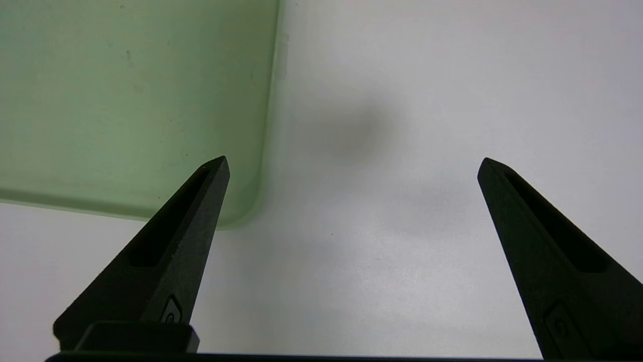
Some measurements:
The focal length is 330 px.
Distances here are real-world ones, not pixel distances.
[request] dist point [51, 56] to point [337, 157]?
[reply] ~0.221 metres
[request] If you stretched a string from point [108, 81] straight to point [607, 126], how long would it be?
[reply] ~0.362 metres
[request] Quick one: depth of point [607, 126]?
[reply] ~0.232 metres
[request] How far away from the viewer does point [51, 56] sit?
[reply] ~0.236 metres
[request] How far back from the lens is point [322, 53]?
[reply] ~0.235 metres
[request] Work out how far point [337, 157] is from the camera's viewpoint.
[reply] ~0.237 metres
